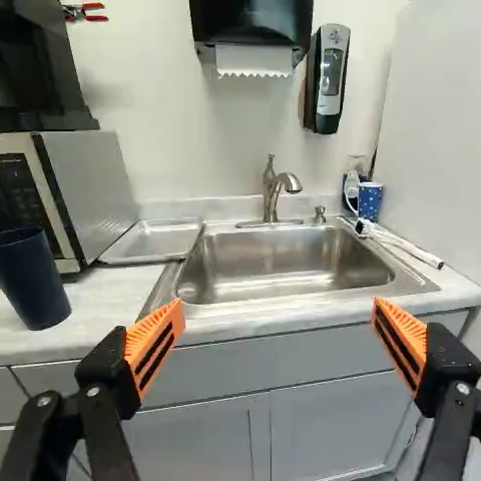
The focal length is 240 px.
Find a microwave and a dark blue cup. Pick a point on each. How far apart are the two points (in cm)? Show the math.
Microwave: at (56, 180), depth ≈ 47.8 cm
Dark blue cup: at (18, 256), depth ≈ 36.3 cm
Difference across the image ≈ 15.7 cm
Depth difference = 47.8 - 36.3 = 11.5 cm
Distance = √(difference across the image² + depth difference²) = √(15.7² + 11.5²) = 19.5 cm
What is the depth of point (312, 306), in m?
0.481
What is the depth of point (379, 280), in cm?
65.1
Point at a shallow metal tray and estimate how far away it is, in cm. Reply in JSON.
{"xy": [160, 239], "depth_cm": 78.2}
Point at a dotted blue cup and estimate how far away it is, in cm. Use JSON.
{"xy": [370, 190], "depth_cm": 84.6}
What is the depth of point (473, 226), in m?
0.539
